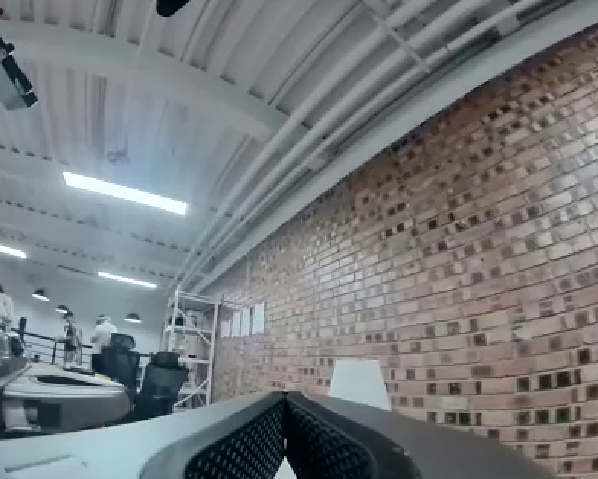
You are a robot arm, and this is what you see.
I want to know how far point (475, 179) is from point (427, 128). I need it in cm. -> 48.0 centimeters.
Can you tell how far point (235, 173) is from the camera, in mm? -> 2528 millimeters.
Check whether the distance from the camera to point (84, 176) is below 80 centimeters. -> No.
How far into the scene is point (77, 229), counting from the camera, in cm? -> 334.2 centimeters.
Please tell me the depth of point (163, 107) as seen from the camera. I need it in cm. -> 178.0 centimeters.
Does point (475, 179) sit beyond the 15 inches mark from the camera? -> Yes.
